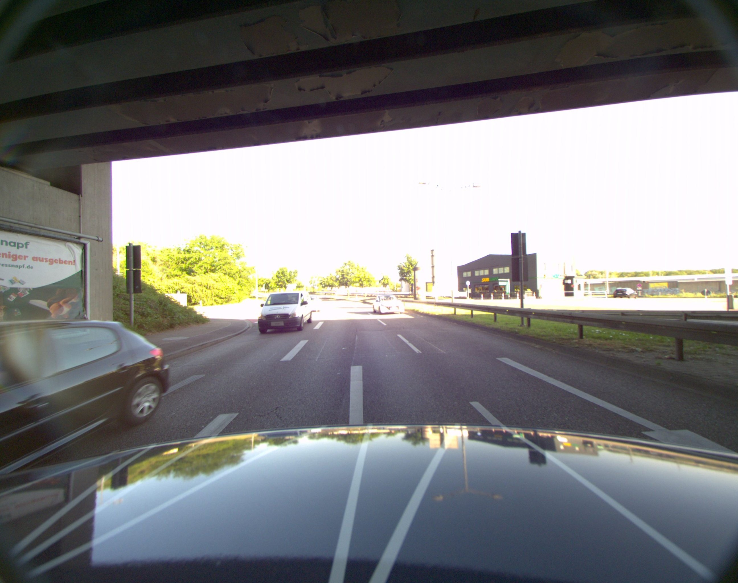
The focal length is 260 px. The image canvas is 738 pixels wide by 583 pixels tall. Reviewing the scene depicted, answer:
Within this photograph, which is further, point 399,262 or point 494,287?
point 399,262

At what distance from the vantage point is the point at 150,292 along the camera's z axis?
48.9 ft

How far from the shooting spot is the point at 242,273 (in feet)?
170

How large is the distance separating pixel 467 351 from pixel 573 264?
50.2 m

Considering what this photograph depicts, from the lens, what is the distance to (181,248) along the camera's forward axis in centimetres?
5461

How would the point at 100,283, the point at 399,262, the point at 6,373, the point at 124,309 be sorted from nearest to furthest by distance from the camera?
the point at 6,373
the point at 100,283
the point at 124,309
the point at 399,262

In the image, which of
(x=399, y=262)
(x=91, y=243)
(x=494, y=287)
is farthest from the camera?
(x=399, y=262)

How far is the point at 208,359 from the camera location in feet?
24.7

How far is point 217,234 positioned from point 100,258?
193 feet

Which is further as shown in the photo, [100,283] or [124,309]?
[124,309]

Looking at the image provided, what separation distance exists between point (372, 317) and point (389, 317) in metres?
1.16

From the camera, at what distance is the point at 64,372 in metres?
2.71

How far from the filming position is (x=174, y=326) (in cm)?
1133

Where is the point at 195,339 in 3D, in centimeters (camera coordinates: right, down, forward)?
(-661, 171, 978)

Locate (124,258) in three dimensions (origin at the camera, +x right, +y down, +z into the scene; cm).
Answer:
(-921, -134, 972)

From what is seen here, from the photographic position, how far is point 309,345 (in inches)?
347

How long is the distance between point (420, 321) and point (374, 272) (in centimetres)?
3854

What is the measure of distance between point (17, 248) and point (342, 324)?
36.9 feet

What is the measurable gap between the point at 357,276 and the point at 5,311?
1823 inches

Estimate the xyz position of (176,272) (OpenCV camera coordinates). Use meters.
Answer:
(-38.45, -4.30, 51.46)

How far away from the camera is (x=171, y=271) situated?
167 feet

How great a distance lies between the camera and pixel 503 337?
839 cm

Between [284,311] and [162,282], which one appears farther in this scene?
[162,282]
